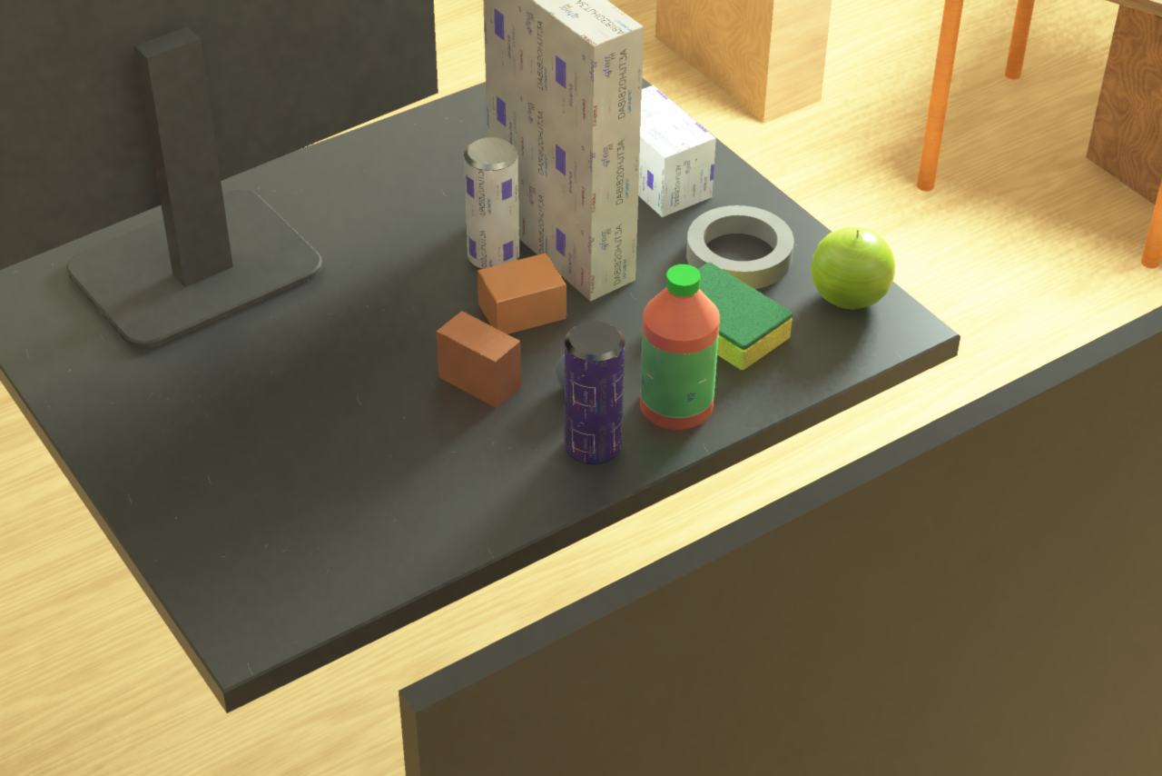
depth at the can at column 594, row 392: 1.76 m
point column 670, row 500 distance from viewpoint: 2.72 m
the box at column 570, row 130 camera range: 1.89 m
